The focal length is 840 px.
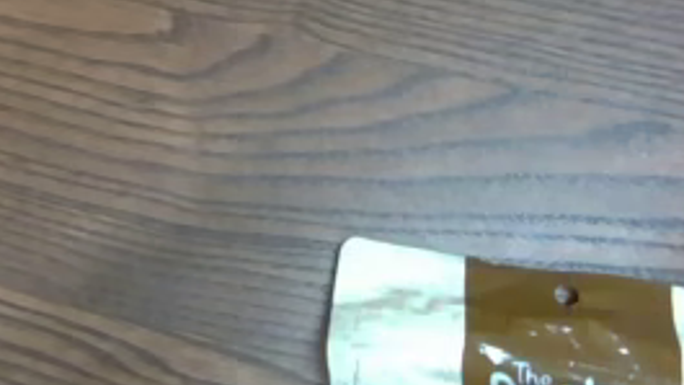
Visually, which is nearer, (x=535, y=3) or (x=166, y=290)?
(x=166, y=290)

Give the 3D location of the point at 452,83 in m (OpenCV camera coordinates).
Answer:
(0.040, -0.041, 0.332)

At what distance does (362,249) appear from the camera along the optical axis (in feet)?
1.04

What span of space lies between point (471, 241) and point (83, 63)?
163 mm

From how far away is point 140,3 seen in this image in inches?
13.04

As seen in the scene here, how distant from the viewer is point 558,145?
33.0cm

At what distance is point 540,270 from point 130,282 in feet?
0.49

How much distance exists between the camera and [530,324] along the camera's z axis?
31.5 centimetres

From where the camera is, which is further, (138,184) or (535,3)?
(535,3)

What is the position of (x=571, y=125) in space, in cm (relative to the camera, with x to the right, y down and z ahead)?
(8.1, -2.4, 33.2)

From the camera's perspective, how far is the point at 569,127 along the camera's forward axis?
33.2 cm

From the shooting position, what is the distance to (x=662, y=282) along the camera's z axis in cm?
32.2

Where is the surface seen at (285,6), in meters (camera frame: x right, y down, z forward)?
(-0.023, -0.073, 0.335)

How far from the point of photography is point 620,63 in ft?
1.11

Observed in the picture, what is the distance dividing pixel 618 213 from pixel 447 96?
0.07 metres

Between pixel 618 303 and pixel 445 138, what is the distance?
8.3cm

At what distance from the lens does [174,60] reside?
32.7 centimetres

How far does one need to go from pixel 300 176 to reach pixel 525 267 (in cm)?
8.6

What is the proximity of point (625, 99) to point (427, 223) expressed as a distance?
86 millimetres

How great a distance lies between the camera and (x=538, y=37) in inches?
13.31
